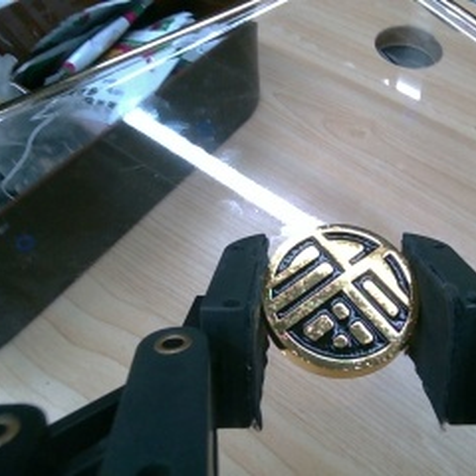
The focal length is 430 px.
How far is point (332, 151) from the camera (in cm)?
26.2
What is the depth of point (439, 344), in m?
0.079
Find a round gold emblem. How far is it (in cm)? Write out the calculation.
Pixel: (338, 302)
Endpoints: (340, 227), (340, 375)
Span in pixels = 375 − 227 = 148 px
Real span ≈ 3.1 cm
Depth = focal length × real span / span in pixels = 430 × 3.1 / 148 = 9.0 cm
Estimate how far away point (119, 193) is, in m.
0.207
